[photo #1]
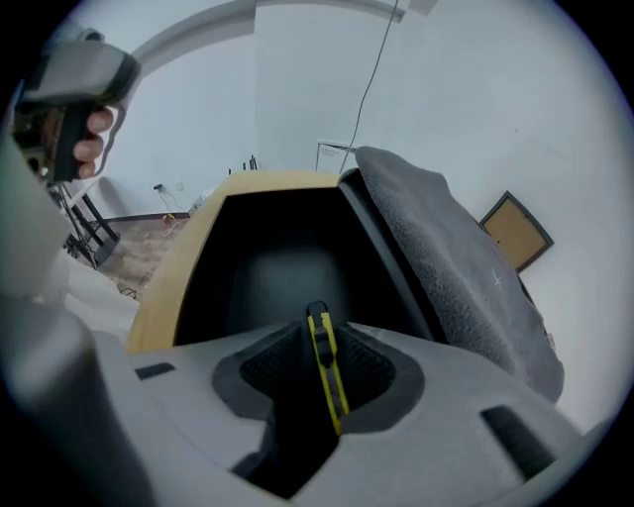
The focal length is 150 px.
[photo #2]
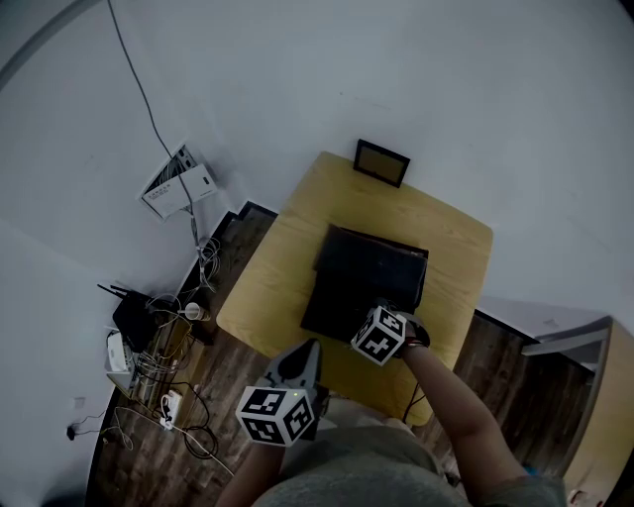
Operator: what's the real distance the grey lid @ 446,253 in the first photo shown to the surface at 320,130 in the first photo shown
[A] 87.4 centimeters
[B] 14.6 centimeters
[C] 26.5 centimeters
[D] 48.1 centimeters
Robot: [A] 87.4 centimeters
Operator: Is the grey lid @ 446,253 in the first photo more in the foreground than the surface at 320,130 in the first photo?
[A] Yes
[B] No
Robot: [A] Yes
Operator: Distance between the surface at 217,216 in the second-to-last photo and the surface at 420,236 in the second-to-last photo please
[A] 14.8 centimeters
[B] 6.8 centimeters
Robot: [A] 14.8 centimeters
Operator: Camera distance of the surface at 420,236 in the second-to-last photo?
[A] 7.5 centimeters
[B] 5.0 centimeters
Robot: [A] 7.5 centimeters
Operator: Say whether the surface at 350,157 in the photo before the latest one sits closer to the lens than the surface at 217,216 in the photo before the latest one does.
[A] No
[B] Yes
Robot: [A] No
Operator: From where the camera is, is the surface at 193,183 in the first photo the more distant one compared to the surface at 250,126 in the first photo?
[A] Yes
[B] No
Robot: [A] Yes
